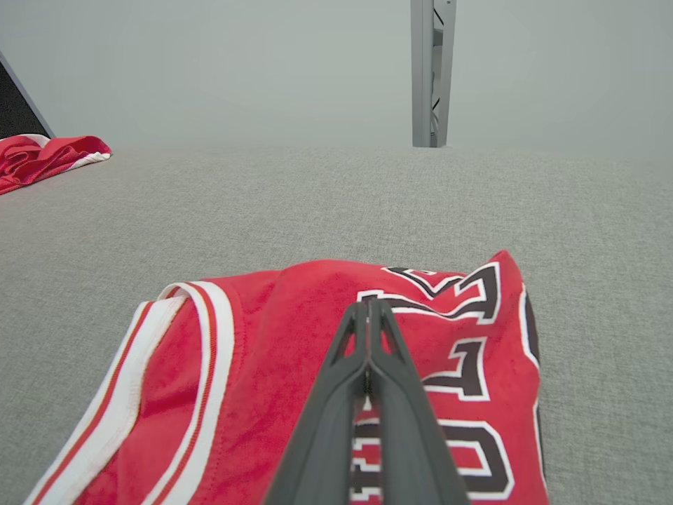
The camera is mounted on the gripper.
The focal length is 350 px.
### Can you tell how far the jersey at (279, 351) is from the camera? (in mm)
approximately 144 millimetres

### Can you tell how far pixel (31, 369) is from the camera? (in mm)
approximately 219 millimetres

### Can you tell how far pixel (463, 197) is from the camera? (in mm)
approximately 299 millimetres

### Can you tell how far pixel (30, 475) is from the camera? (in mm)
approximately 175 millimetres

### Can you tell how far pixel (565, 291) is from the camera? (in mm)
approximately 205 millimetres

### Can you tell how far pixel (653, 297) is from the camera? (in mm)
approximately 194 millimetres

